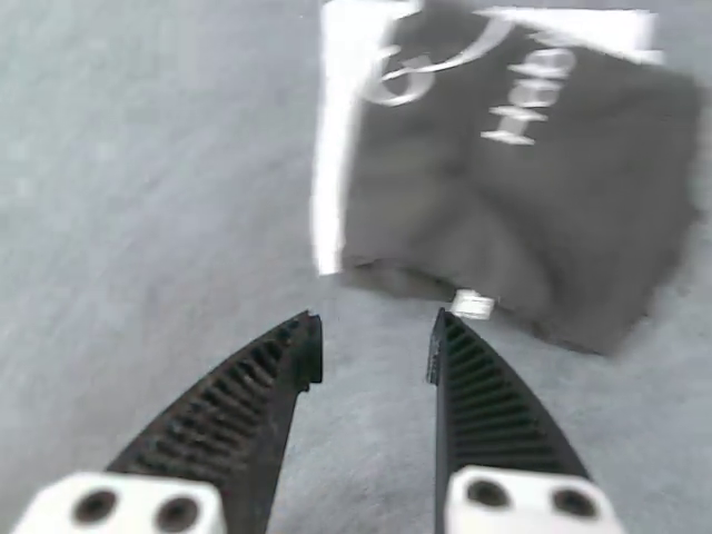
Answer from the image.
### Check whether the width of the folded dark grey shirt is under 0.4 meters. Return a boolean.
true

